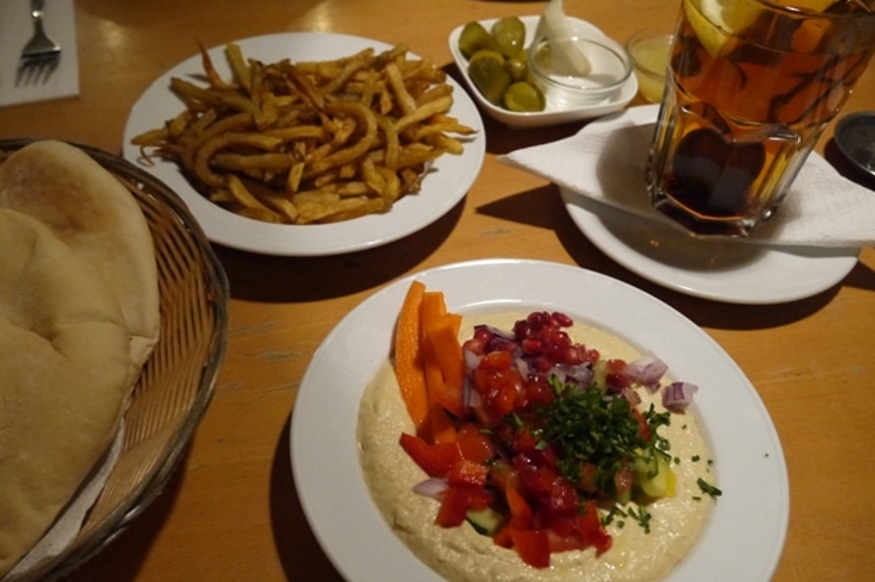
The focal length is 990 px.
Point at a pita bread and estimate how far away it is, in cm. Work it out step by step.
Position in the image: (86, 224)
Opposite edges: (21, 148), (158, 325)
Size in pixels = √((158 - 21)² + (325 - 148)²) = 224 px
True size ≈ 11.0 cm
Distance = focal length × true size / size in pixels = 990 × 11.0 / 224 = 48.6 cm
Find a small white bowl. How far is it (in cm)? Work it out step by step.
Position in the image: (552, 108)
Opposite edges: (457, 66), (630, 101)
Size in pixels = √((630 - 457)² + (101 - 66)²) = 177 px
True size ≈ 11.6 cm
Distance = focal length × true size / size in pixels = 990 × 11.6 / 177 = 64.9 cm
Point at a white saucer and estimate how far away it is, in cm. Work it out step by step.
Position in the image: (707, 258)
Opposite edges: (573, 221), (836, 283)
Size in pixels = √((836 - 573)² + (283 - 221)²) = 270 px
True size ≈ 15.5 cm
Distance = focal length × true size / size in pixels = 990 × 15.5 / 270 = 56.8 cm
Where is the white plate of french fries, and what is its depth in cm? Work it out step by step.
Position in the image: (300, 158)
Opposite edges: (123, 136), (485, 147)
Size in pixels = √((485 - 123)² + (147 - 136)²) = 362 px
True size ≈ 21.4 cm
Distance = focal length × true size / size in pixels = 990 × 21.4 / 362 = 58.5 cm
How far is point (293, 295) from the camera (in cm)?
56.2
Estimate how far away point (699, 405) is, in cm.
48.4
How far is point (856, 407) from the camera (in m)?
0.525
